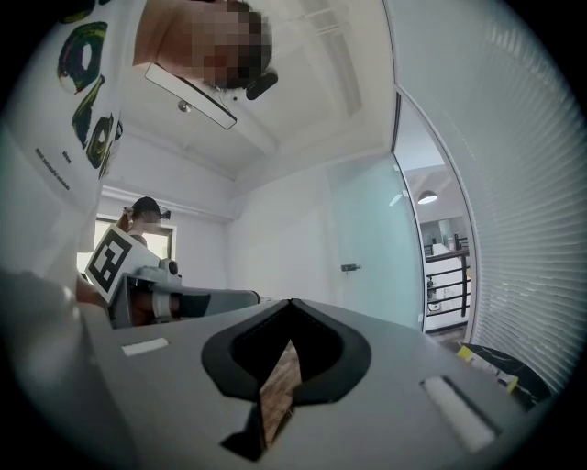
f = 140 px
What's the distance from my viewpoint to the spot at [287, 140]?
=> Approximately 2.43 m
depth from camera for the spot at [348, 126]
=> Approximately 1.88 m
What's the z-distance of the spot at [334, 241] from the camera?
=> Approximately 1.68 m
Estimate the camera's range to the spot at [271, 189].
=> Approximately 2.36 m
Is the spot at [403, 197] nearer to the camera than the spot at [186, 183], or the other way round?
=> The spot at [403, 197]
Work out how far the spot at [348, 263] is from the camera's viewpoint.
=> Approximately 1.56 m
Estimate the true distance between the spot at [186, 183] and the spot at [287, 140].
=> Approximately 2.09 m
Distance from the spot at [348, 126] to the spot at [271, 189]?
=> Approximately 1.73 m
